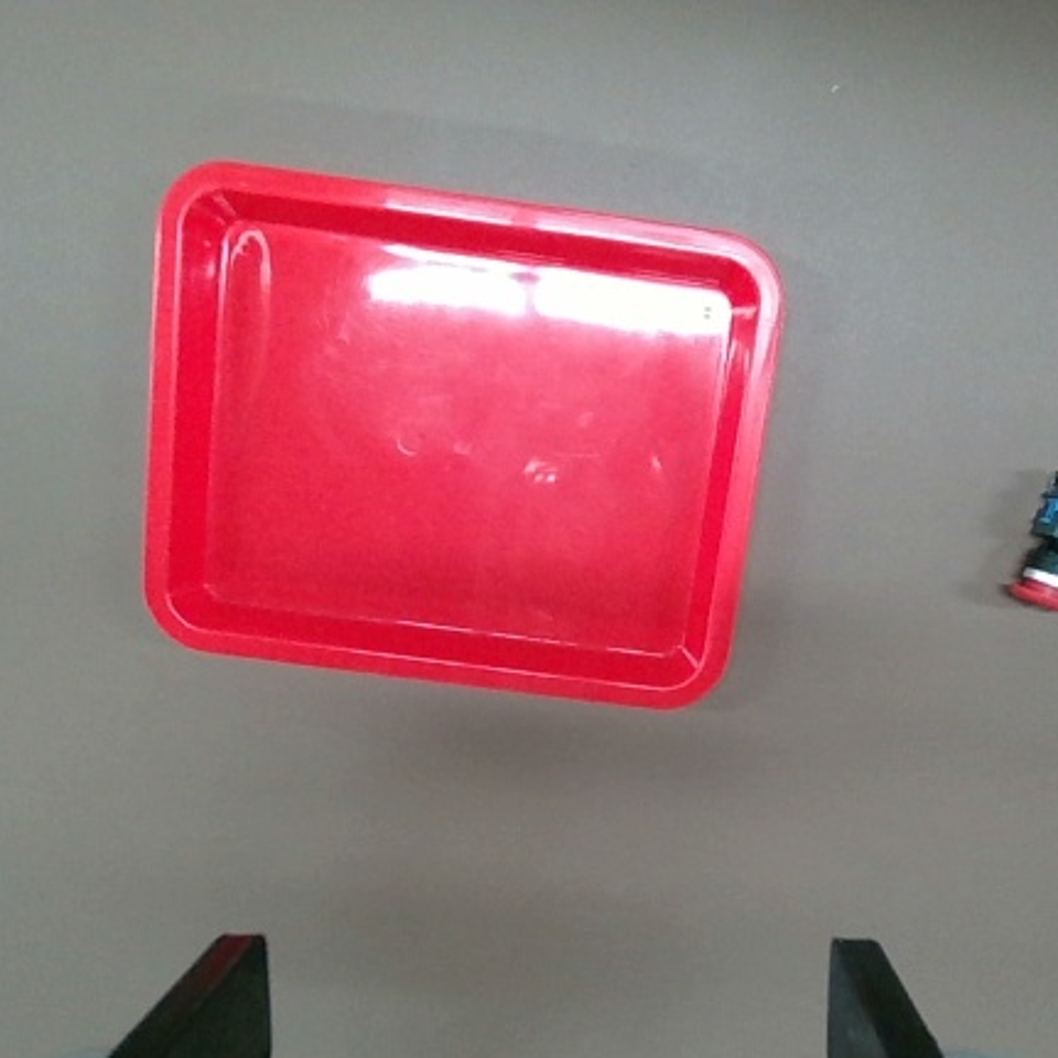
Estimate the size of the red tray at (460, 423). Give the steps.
True size ≈ 32.9 cm
Opposite edges: (153, 397), (754, 480)
Size in the image = √((754 − 153)² + (480 − 397)²) = 607 px
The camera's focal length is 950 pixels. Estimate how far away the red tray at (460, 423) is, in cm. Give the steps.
Depth = focal length × true size ÷ size in the image = 950 × 32.9 ÷ 607 = 51.5 cm
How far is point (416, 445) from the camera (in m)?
0.545
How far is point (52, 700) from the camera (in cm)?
57.1
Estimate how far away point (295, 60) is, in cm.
50.4
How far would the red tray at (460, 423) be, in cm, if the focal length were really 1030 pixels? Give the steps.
Depth = focal length × true size ÷ size in the image = 1030 × 32.9 ÷ 607 = 55.8 cm
